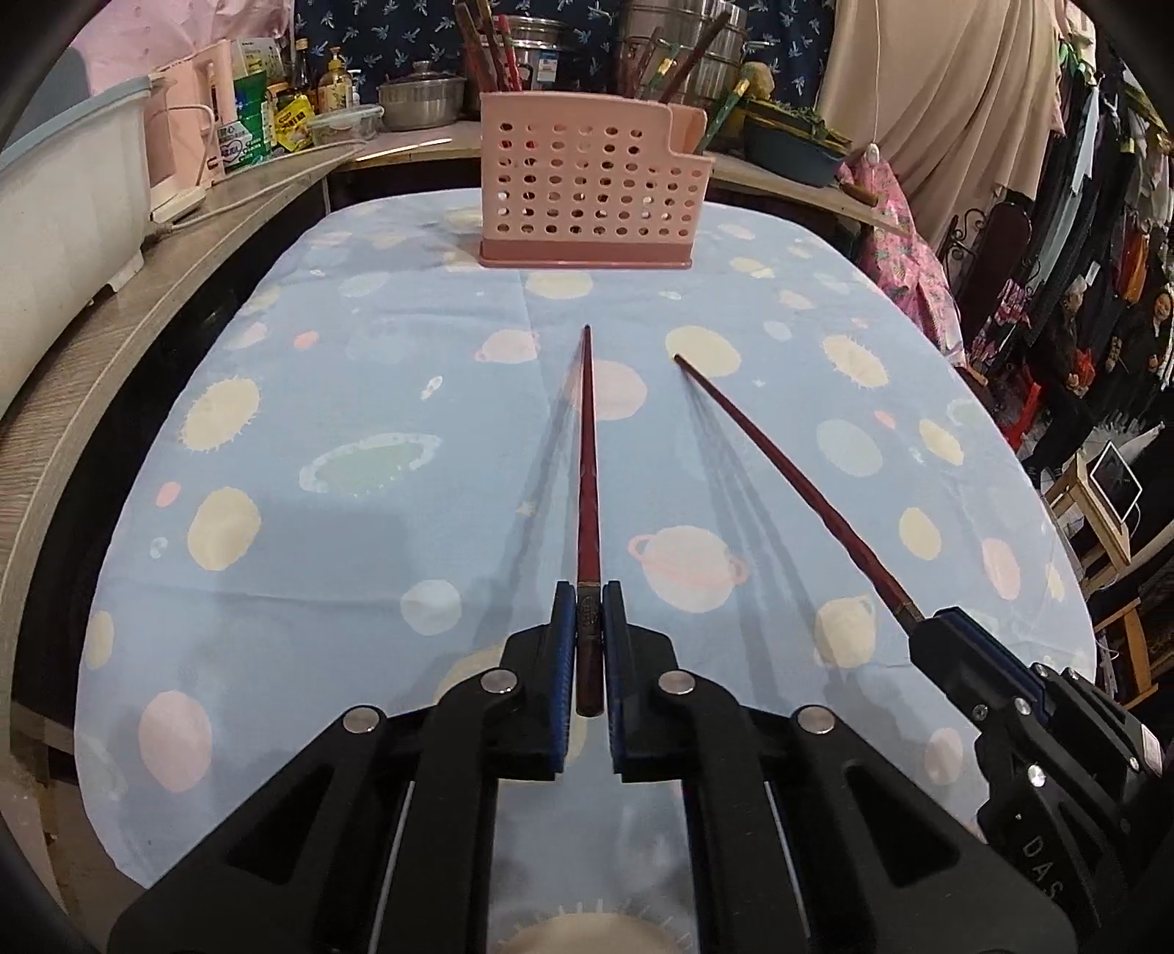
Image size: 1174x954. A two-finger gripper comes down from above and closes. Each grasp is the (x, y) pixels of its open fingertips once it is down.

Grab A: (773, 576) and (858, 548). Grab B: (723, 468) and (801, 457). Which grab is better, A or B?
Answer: B

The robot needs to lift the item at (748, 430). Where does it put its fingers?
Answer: [[723, 455], [792, 451]]

